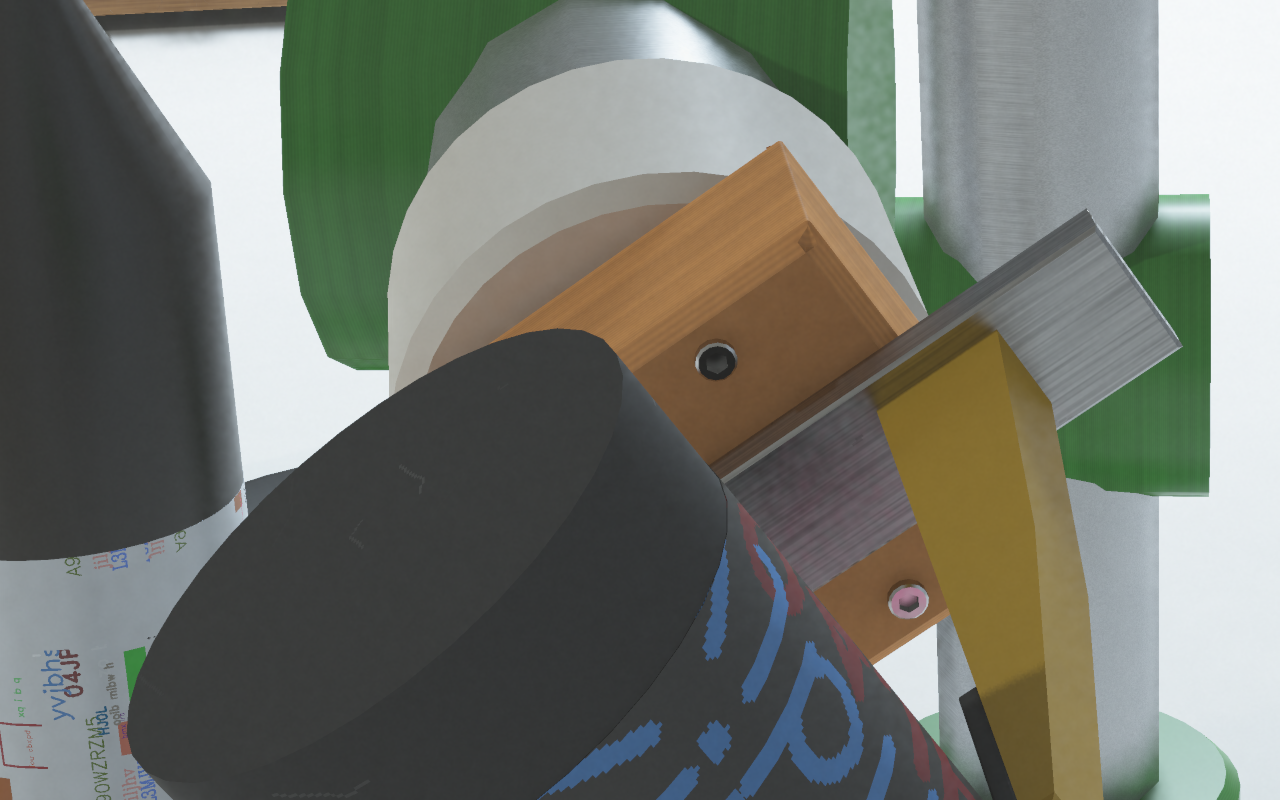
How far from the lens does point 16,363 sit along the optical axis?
713 millimetres

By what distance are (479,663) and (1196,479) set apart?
57.9 cm

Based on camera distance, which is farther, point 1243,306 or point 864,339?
point 1243,306

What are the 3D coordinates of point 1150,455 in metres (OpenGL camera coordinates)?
(0.132, -0.014, -0.782)

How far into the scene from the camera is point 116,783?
75.2 cm

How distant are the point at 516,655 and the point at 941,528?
0.10m

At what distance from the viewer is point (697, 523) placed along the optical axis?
248 mm

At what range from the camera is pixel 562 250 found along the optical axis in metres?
0.38

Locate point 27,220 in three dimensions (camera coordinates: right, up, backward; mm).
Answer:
(-143, 42, -706)

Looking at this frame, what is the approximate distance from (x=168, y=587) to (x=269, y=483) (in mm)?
416

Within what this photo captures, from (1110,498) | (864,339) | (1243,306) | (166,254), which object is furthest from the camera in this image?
(1243,306)

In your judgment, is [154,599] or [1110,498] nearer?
[154,599]

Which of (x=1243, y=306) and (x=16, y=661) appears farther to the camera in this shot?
(x=1243, y=306)

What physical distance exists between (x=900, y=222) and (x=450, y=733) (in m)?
0.57

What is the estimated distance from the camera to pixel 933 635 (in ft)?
3.39

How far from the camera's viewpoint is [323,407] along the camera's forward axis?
1.29 meters

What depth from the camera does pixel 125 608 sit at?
0.74 meters

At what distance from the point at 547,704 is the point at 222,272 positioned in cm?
127.2

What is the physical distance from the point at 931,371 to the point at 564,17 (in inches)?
5.00

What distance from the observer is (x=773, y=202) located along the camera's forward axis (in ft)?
1.17

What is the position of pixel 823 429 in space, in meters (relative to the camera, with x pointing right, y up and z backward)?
(0.021, -0.003, -0.349)

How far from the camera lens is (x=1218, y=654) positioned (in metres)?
1.00

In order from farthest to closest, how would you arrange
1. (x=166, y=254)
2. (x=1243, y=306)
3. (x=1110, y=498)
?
(x=1243, y=306), (x=1110, y=498), (x=166, y=254)
